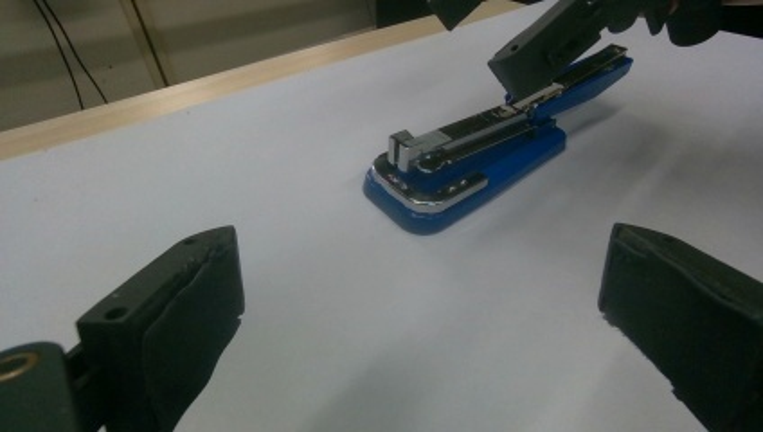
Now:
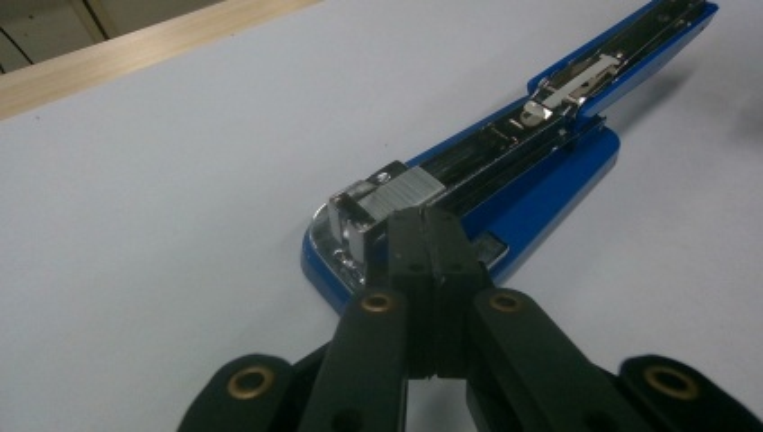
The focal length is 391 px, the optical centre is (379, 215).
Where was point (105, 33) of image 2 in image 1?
[166, 80]
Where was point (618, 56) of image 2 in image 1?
[563, 84]
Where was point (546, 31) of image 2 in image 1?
hidden
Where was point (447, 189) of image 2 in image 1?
[453, 141]
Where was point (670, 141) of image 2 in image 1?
[603, 140]
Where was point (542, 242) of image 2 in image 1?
[512, 187]
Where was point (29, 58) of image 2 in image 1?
[105, 98]
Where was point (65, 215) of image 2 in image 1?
[214, 162]
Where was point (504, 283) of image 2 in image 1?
[486, 205]
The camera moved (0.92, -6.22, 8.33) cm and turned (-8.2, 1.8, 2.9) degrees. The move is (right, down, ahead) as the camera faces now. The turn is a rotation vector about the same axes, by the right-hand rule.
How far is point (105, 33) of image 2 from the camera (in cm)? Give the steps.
Match in image 1: (166, 80)
Lens distortion: small
Corrected for the turn = (166, 80) rotated by (8.2, -1.8, -2.9) degrees = (127, 23)
Parallax in x = 127 − 105 = 22 px
Pixels from centre = 127 − 379 = -252 px
Depth = (focal length × move right − pixels from centre × move ahead) / parallax = (391 × 0.92 − (-252) × 8.33) / 22 = (359.72 − (-2099.16)) / 22 = 2458.88 / 22 = 111.8 cm
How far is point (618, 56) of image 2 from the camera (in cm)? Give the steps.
Match in image 1: (563, 84)
Lens distortion: small
Corrected for the turn = (563, 84) rotated by (8.2, -1.8, -2.9) degrees = (551, 11)
Parallax in x = 551 − 618 = -67 px
Pixels from centre = 551 − 379 = 172 px
Depth = (focal length × move right − pixels from centre × move ahead) / parallax = (391 × 0.92 − 172 × 8.33) / (-67) = (359.72 − 1432.76) / (-67) = -1073.04 / (-67) = 16.0 cm
